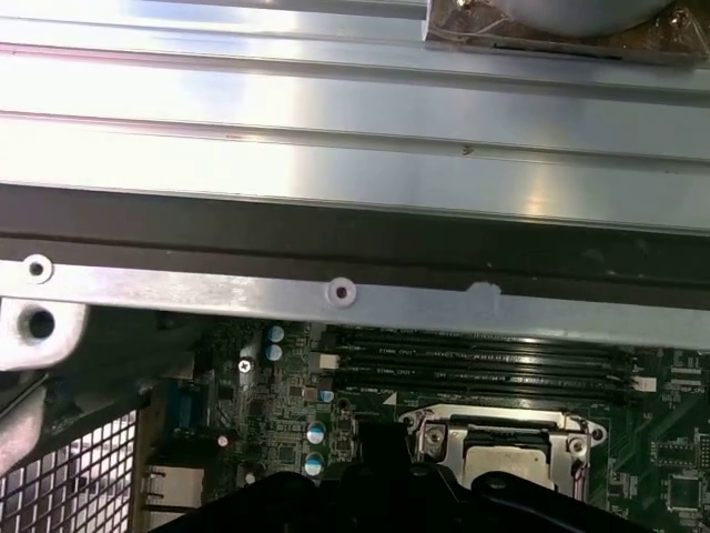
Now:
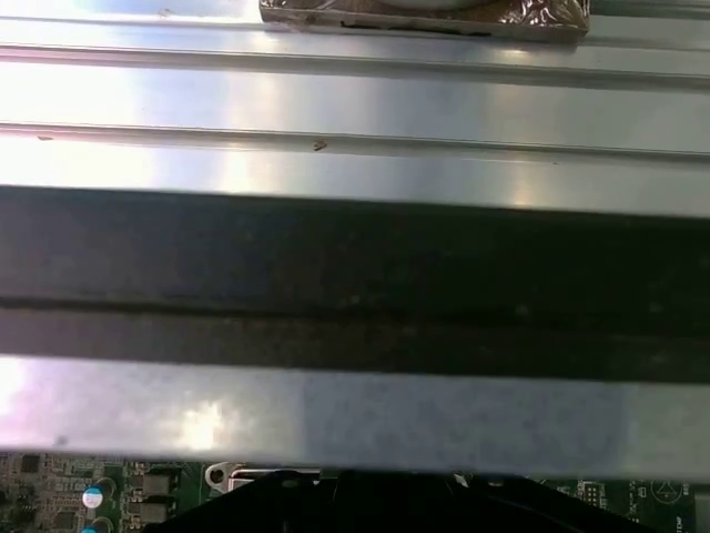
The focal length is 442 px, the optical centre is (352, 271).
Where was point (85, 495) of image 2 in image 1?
[310, 433]
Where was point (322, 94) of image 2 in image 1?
[472, 107]
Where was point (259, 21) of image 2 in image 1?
[420, 40]
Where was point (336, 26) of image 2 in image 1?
[488, 46]
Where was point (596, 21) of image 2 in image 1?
out of view
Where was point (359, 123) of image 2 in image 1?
[504, 133]
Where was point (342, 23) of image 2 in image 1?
[494, 45]
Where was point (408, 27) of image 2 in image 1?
[549, 49]
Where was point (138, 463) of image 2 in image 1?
[343, 410]
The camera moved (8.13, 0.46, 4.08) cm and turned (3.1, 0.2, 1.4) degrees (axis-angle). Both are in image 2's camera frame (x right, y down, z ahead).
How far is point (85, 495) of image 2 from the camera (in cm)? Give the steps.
In image 1: (310, 433)
Lens distortion: small
Corrected for the turn = (310, 433) rotated by (-3.1, -0.2, -1.4) degrees = (312, 462)
Shift in x = 312 - 85 = 227 px
Pixels from centre = 312 - 352 = -40 px
Depth = (focal length * move right - pixels from centre * move ahead) / shift = (442 * 8.13 - (-40) * 4.08) / 227 = (3593.46 - (-163.2)) / 227 = 3756.66 / 227 = 16.5 cm
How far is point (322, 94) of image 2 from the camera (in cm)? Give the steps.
In image 1: (472, 107)
Lens distortion: small
Corrected for the turn = (472, 107) rotated by (-3.1, -0.2, -1.4) degrees = (464, 131)
Shift in x = 464 - 322 = 142 px
Pixels from centre = 464 - 352 = 112 px
Depth = (focal length * move right - pixels from centre * move ahead) / shift = (442 * 8.13 - 112 * 4.08) / 142 = (3593.46 - 456.96) / 142 = 3136.5 / 142 = 22.1 cm
